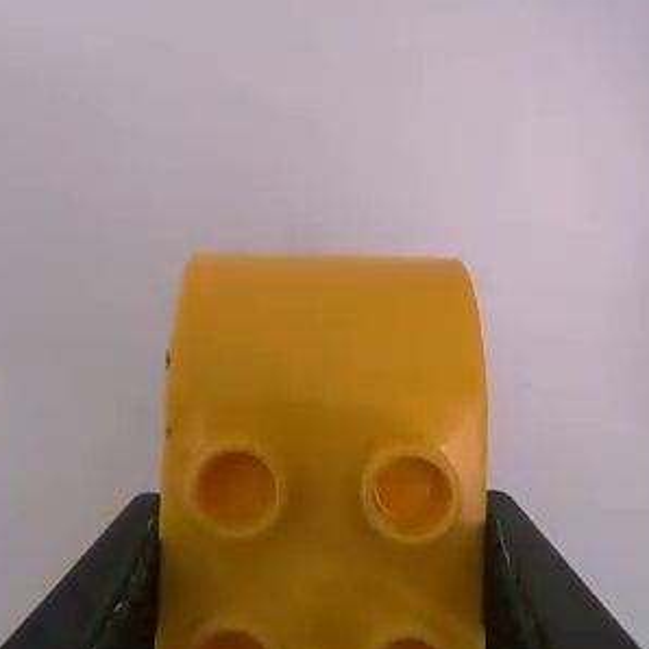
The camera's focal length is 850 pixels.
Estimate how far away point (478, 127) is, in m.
0.181
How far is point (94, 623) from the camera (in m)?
0.065
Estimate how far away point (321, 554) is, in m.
0.084
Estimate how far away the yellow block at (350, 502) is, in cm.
8.4
